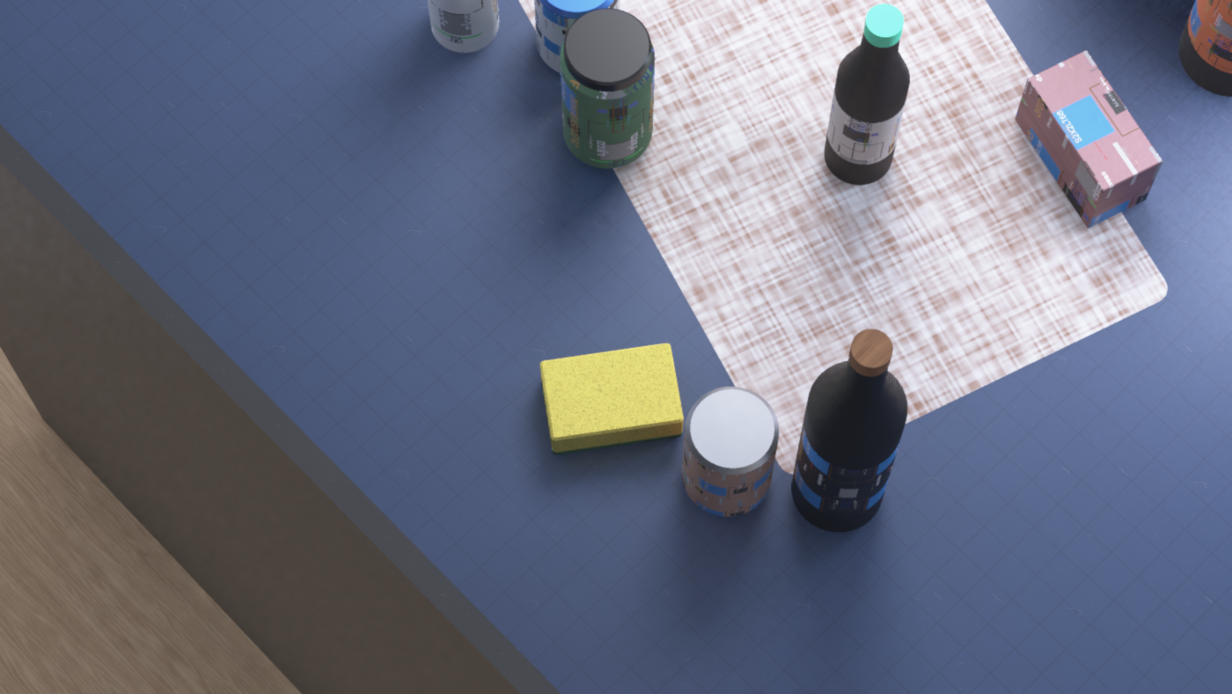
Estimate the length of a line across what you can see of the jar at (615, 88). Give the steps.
Real size ≈ 7.5 cm
Edges: (561, 88), (653, 88)
Size in the image = 653 − 561 = 92 px
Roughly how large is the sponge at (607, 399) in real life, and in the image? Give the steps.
Real size ≈ 10.9 cm
Edges: (546, 408), (677, 389)
Size in the image = √((677 − 546)² + (408 − 389)²) = 132 px
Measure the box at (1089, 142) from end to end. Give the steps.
Real size ≈ 13.9 cm
Edges: (1042, 71), (1132, 206)
Size in the image = √((1132 − 1042)² + (206 − 71)²) = 162 px
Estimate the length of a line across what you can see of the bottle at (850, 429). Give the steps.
Real size ≈ 7.4 cm
Edges: (803, 418), (899, 442)
Size in the image = √((899 − 803)² + (442 − 418)²) = 99 px
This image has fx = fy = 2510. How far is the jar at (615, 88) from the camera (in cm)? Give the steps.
Distance = focal length × real size / size in the image = 2510 × 7.5 / 92 = 204.6 cm
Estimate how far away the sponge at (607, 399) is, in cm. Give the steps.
Distance = focal length × real size / size in the image = 2510 × 10.9 / 132 = 207.3 cm
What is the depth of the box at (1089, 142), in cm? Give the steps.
Distance = focal length × real size / size in the image = 2510 × 13.9 / 162 = 215.4 cm
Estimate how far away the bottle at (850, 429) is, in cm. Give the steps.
Distance = focal length × real size / size in the image = 2510 × 7.4 / 99 = 187.6 cm
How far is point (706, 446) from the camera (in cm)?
196.4
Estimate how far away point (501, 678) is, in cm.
174.0
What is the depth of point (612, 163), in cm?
216.4
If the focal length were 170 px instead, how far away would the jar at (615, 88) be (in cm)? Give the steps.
Distance = focal length × real size / size in the image = 170 × 7.5 / 92 = 13.9 cm
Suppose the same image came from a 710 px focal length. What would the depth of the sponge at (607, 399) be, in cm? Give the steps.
Distance = focal length × real size / size in the image = 710 × 10.9 / 132 = 58.6 cm
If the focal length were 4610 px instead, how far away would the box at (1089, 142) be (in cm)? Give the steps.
Distance = focal length × real size / size in the image = 4610 × 13.9 / 162 = 395.5 cm
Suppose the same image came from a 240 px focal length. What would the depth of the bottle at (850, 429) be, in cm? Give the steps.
Distance = focal length × real size / size in the image = 240 × 7.4 / 99 = 17.9 cm
